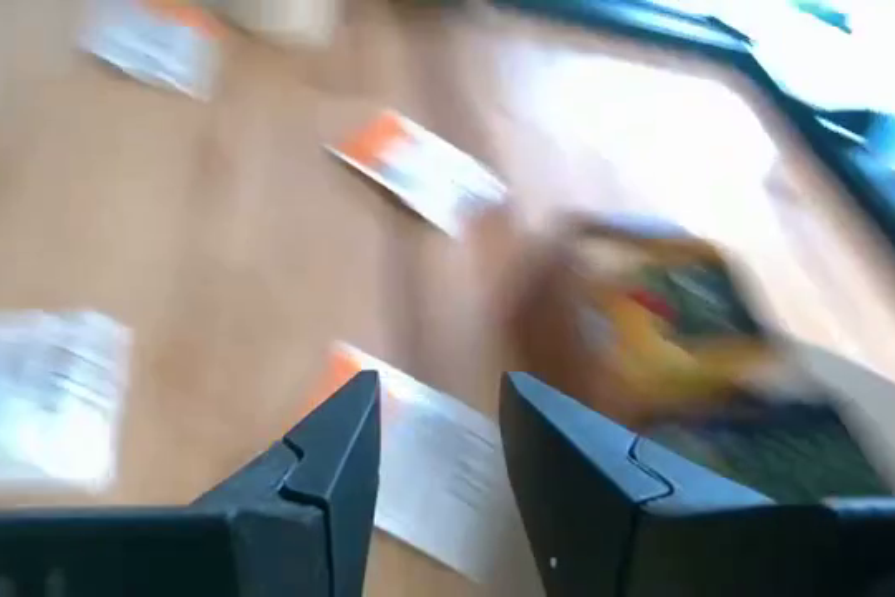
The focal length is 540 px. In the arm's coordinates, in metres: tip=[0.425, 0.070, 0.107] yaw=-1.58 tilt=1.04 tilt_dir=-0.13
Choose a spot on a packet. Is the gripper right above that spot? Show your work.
Packet: pixel (428, 456)
Spot straight below the gripper: (361, 542)
Error right in the image: about 0.026 m
Error up in the image: about 0.034 m
Image right, in the arm's axes = (cos(yaw), sin(yaw)) = (cos(-1.58), sin(-1.58)) = (-0.009, -1.000)
Image up, in the arm's axes = (-sin(yaw), cos(yaw)) = (1.000, -0.009)
Move = error right * image right + error up * image up = 0.026 * (-0.009, -1.000) + 0.034 * (1.000, -0.009) = (0.034, -0.026) m
Goal = tip + move = (0.425, 0.070) + (0.034, -0.026) = (0.459, 0.044) m
Length of the move = sqrt(0.034^2 + (-0.026)^2) = 0.043 m
Lined up (within 0.02 m)? 0.043 >= 0.02, so no
